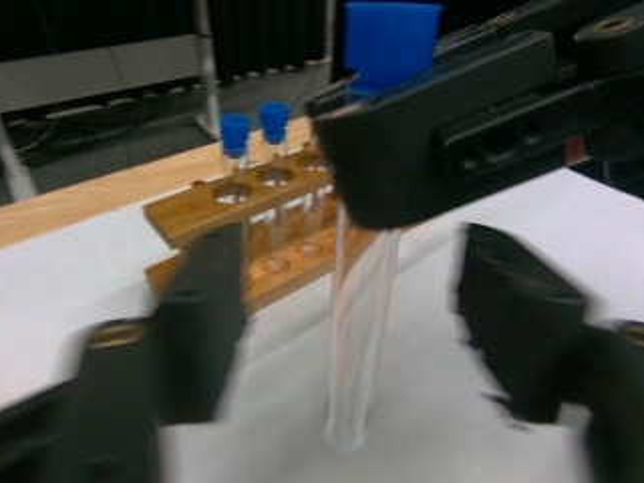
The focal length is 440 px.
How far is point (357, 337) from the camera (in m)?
0.093
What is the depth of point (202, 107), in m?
2.073
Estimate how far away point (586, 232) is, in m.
0.371
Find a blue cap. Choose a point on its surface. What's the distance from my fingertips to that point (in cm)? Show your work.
Where the fingertips would meet: pixel (349, 271), depth ≈ 11.4 cm
Blue cap: pixel (391, 41), depth ≈ 6.3 cm
Forward = object depth - fingertip depth = 6.3 - 11.4 = -5.1 cm
Right of the fingertips ≈ 0.2 cm
Down from the fingertips ≈ -3.7 cm
Distance = sqrt(forward^2 + right^2 + down^2) = sqrt((-5.1)^2 + 0.2^2 + (-3.7)^2) = 6.3 cm
